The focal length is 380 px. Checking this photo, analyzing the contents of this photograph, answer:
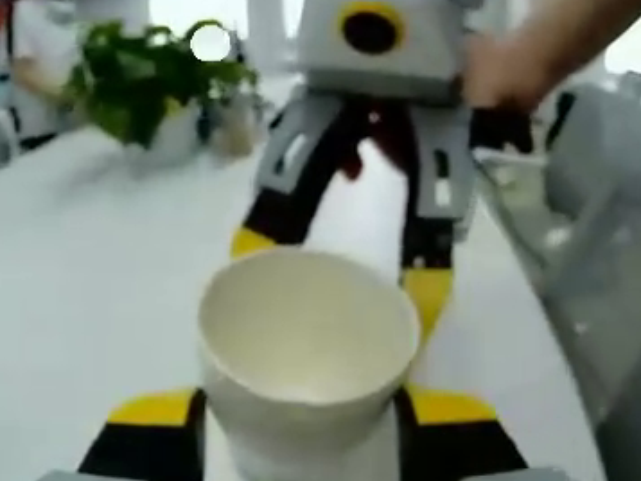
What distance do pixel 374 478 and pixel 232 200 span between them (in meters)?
0.437

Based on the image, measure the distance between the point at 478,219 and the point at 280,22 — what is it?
485.8 cm

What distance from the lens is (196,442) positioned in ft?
0.273

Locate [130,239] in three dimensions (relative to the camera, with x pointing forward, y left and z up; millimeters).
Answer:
(457, 248, 0)

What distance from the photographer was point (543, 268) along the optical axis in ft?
1.214

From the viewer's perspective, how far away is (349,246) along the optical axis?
1.433ft

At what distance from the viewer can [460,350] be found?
0.295m

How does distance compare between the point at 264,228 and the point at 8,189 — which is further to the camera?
the point at 8,189

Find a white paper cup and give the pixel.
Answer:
(306,343)

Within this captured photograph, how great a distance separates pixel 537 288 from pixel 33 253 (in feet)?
2.080

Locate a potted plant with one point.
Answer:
(148, 83)

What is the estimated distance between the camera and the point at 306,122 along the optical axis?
0.183 metres

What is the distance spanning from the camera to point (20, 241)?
45.3 centimetres

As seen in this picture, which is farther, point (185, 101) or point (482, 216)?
point (185, 101)

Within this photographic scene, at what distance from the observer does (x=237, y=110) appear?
695mm

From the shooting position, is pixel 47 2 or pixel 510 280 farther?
pixel 47 2

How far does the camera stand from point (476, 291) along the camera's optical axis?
0.359 meters

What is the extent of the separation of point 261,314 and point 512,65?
20.9 centimetres

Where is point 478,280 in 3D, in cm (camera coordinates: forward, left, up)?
(37.5, -16.5, -4.3)
